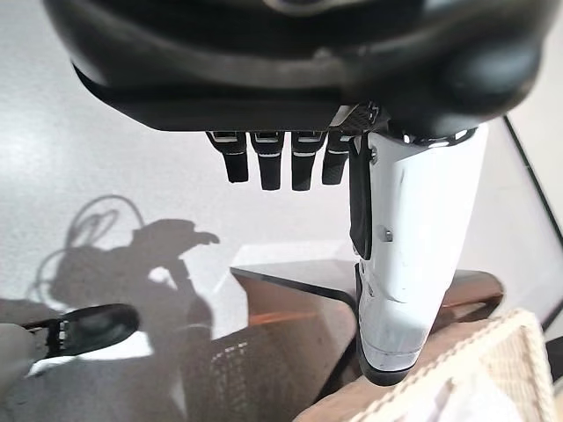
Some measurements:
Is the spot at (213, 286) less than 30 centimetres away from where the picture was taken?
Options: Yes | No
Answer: No
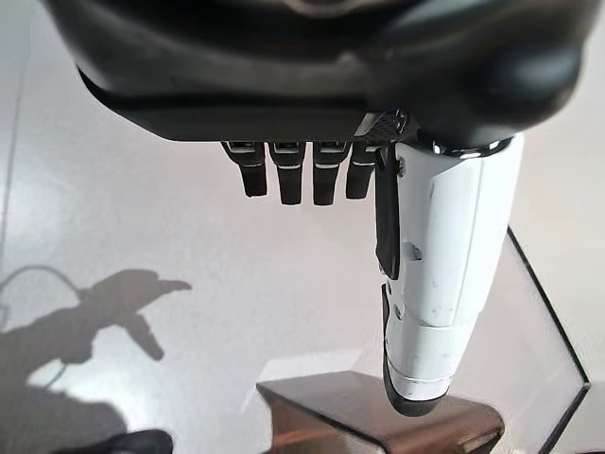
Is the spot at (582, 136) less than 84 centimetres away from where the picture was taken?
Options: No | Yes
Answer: No
